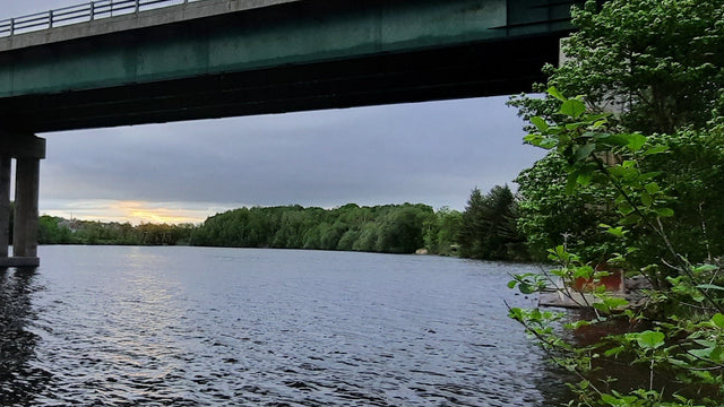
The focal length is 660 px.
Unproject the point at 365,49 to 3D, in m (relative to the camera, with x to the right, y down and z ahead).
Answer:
(-0.16, -6.47, 28.47)

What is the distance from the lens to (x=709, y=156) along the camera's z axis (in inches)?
749

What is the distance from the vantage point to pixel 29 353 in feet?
53.3

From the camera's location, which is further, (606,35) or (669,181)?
(606,35)

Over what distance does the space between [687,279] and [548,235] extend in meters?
19.1

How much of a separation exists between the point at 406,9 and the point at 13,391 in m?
21.4

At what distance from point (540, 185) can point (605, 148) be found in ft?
62.9

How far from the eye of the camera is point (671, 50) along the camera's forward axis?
21422 millimetres

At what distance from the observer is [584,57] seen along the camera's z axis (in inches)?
899

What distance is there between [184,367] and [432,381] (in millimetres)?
6100

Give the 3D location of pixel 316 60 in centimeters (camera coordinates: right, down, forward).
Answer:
(-227, -627, 2920)

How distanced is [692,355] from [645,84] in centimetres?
1974

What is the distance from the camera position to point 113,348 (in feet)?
59.2

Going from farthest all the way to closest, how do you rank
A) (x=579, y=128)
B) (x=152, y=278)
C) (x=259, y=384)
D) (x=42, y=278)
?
(x=152, y=278) → (x=42, y=278) → (x=259, y=384) → (x=579, y=128)

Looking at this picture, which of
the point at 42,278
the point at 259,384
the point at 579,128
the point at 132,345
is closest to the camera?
the point at 579,128

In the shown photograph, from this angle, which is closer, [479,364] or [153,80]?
[479,364]

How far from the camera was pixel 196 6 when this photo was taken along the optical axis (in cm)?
2982

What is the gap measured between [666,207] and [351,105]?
1490 inches

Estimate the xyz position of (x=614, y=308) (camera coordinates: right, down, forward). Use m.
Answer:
(1.31, 0.58, 4.12)

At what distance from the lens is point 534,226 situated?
22.8 meters

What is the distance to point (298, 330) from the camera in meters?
25.0

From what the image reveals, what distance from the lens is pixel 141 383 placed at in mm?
14033

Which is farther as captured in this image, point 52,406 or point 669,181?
point 669,181
